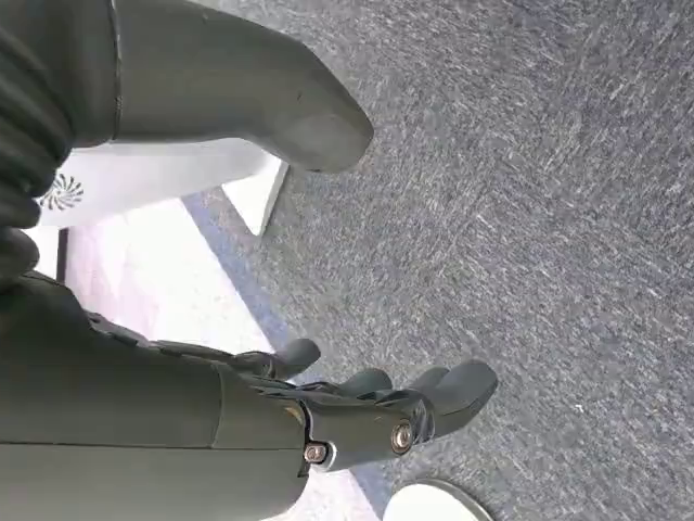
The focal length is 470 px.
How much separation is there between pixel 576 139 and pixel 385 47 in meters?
0.459

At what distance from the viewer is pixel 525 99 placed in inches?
29.98

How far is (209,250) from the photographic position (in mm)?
1678

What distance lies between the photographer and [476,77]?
825 mm

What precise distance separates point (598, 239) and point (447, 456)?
1.766 feet

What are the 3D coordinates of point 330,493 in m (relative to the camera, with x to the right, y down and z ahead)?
(-0.045, 0.632, 1.268)

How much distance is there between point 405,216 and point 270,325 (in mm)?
637

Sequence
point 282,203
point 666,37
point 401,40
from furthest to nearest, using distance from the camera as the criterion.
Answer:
point 282,203 → point 401,40 → point 666,37

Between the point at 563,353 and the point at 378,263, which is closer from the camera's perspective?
the point at 563,353

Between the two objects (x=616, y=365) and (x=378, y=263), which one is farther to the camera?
(x=378, y=263)

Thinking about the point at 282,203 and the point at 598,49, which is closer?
the point at 598,49

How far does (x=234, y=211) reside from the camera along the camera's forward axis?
1.521 m

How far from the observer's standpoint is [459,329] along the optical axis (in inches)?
35.81

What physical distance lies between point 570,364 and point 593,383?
0.144 feet

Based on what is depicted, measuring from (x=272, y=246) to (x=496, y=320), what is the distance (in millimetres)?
741

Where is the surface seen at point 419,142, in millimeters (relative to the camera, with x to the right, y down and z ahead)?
(145, -236, 939)

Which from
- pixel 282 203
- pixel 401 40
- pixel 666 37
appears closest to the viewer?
pixel 666 37

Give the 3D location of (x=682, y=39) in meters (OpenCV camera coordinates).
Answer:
(0.440, -0.290, 0.594)

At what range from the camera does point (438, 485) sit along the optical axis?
95.3cm

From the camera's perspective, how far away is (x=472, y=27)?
0.818m

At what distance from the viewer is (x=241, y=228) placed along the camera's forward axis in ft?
4.935

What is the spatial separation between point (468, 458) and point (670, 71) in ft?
2.434

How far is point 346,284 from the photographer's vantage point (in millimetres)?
1148
